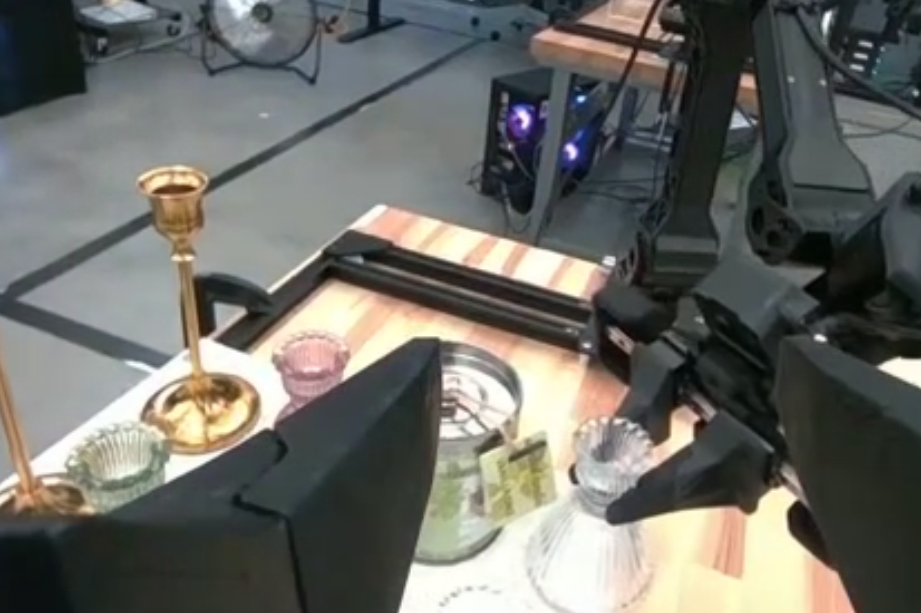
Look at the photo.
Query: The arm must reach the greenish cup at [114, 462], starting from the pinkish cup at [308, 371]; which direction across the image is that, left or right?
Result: left
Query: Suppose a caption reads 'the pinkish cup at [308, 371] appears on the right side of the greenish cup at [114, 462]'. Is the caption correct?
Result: yes
